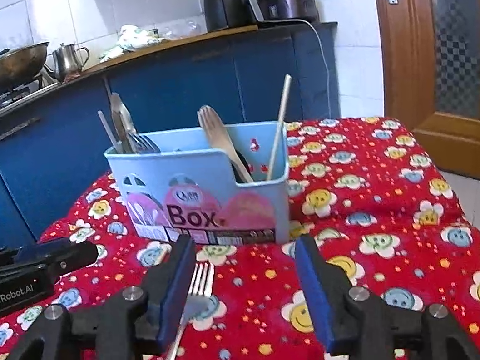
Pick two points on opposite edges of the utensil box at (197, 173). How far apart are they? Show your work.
True span ≈ 12.7 cm
Edge pixels: (194, 128), (202, 244)
Span in pixels = √((202 - 194)² + (244 - 128)²) = 116 px
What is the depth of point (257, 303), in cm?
21.0
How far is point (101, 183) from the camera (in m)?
0.457
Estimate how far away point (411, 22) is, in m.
1.010
